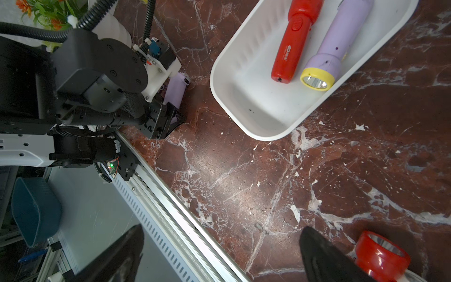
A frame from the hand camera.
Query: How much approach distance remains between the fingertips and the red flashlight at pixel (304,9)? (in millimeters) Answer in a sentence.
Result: The remaining forward travel before the fingers are even with the red flashlight at pixel (304,9) is 226 millimeters.
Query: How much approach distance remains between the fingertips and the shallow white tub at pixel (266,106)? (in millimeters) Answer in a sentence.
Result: The remaining forward travel before the fingers are even with the shallow white tub at pixel (266,106) is 227 millimeters.
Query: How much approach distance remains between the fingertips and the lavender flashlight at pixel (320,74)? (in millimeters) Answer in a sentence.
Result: The remaining forward travel before the fingers are even with the lavender flashlight at pixel (320,74) is 171 millimeters.
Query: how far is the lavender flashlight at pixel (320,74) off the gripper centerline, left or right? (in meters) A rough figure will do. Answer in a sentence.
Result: Laterally, the lavender flashlight at pixel (320,74) lies away from the gripper tips by 0.14 meters to the right.
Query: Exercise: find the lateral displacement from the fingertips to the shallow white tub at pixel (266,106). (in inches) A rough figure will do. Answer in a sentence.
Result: In the left-right direction, the shallow white tub at pixel (266,106) is displaced from the claw by 3 inches to the right.
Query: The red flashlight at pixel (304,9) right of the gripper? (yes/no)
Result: yes
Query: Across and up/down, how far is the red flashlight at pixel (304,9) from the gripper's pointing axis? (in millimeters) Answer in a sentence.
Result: Aligning the claw with the red flashlight at pixel (304,9) in the tool frame takes 121 millimeters to the right and 146 millimeters up.
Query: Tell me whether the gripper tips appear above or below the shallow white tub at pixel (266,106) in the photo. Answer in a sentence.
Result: The gripper tips appear below the shallow white tub at pixel (266,106) in the photo.
